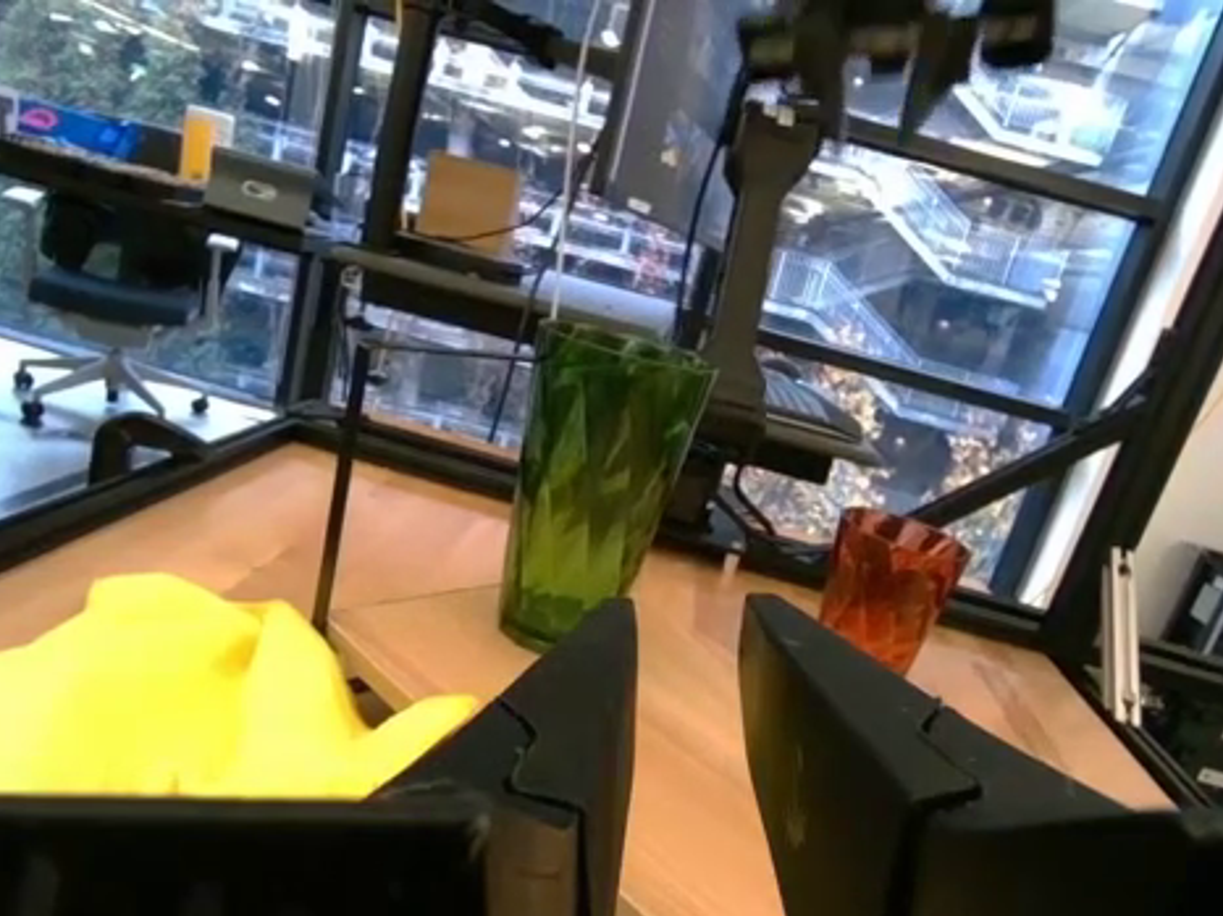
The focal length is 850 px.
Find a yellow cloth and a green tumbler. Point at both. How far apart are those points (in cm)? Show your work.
Yellow cloth: at (174, 696), depth: about 33.0 cm
Green tumbler: at (618, 402), depth: about 40.3 cm
Difference across the image: about 21.2 cm
Depth difference = 40.3 - 33.0 = 7.3 cm
Distance = sqrt(difference across the image^2 + depth difference^2) = sqrt(21.2^2 + 7.3^2) = 22.4 cm
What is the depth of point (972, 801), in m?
0.057
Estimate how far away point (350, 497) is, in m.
0.654
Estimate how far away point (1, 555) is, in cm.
44.6
